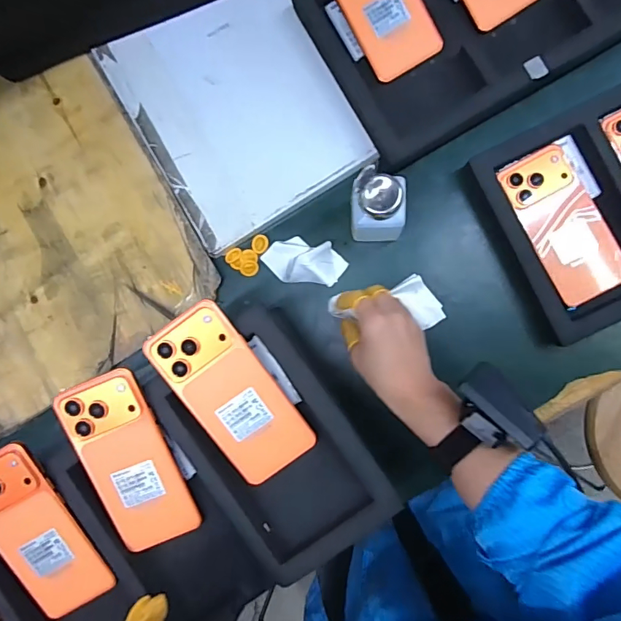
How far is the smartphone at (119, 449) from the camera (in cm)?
40.2
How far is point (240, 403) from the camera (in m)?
0.392
